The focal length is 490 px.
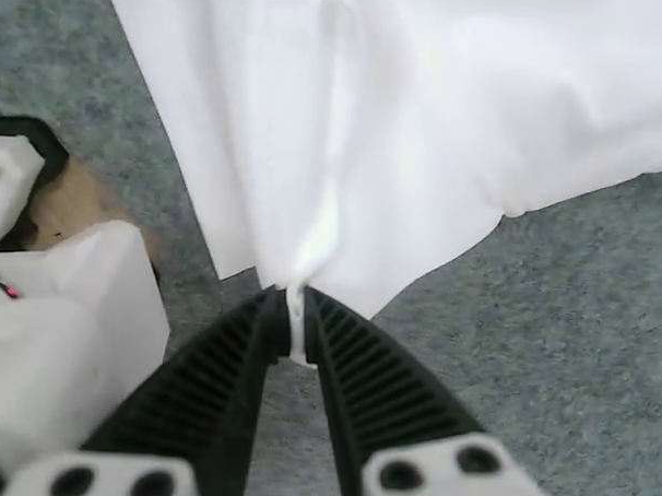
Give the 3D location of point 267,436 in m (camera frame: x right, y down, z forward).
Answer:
(-0.027, 0.081, 0.214)

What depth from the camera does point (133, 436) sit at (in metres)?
0.083

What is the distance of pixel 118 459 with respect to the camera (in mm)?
74

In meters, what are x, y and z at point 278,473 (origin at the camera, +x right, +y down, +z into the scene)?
(-0.024, 0.102, 0.226)

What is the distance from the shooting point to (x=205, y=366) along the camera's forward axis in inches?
3.94

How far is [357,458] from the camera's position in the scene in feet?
0.265

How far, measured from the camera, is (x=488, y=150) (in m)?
0.159

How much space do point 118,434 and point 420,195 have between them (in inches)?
4.45

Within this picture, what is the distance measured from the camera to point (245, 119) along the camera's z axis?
0.461 feet

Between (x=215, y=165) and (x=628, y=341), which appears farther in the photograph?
(x=628, y=341)

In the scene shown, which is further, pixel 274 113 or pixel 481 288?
pixel 481 288

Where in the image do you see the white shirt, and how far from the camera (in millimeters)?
(415, 111), 151 millimeters

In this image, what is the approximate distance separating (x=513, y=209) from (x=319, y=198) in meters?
0.071

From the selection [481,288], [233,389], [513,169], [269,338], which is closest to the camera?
[233,389]

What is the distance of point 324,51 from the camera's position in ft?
0.455

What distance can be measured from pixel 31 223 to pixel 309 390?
0.391 ft

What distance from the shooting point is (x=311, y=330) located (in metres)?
0.120

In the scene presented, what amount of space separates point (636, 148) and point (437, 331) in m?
0.095
